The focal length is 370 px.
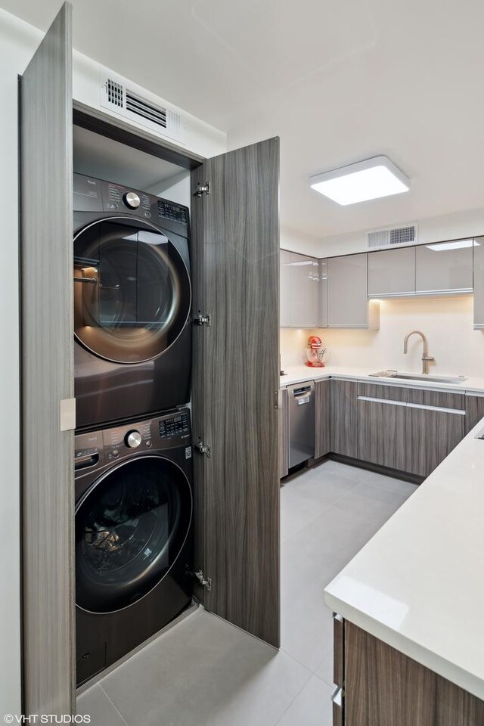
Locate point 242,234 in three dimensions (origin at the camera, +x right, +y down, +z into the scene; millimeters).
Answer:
(2, -581, 1689)

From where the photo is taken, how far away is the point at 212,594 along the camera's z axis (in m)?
1.90

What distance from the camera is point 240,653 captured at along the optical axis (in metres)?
1.68

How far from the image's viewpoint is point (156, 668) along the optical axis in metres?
1.61

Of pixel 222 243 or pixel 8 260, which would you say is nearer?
pixel 8 260

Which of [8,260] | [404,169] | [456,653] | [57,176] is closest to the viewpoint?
[456,653]

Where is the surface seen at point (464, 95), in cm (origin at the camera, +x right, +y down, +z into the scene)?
(103, -124, 172)

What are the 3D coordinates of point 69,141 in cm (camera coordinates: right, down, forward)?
(-44, -57, 95)

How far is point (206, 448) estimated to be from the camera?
1.88 metres

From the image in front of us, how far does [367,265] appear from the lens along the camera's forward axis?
13.2 feet

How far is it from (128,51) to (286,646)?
259 centimetres

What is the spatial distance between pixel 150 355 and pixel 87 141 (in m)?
1.00

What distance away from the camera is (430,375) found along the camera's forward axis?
3.90 meters

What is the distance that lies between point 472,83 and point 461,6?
50 centimetres

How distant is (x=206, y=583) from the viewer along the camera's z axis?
75.0 inches

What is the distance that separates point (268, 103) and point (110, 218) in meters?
0.95

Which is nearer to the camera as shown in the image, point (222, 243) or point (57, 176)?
point (57, 176)

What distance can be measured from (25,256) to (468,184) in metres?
3.05

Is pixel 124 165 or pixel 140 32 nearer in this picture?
pixel 140 32

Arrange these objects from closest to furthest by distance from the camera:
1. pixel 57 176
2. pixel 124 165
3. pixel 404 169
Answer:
pixel 57 176, pixel 124 165, pixel 404 169

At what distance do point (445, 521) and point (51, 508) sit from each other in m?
1.11

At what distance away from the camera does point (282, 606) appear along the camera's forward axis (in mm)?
2008

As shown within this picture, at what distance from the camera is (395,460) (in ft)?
11.8
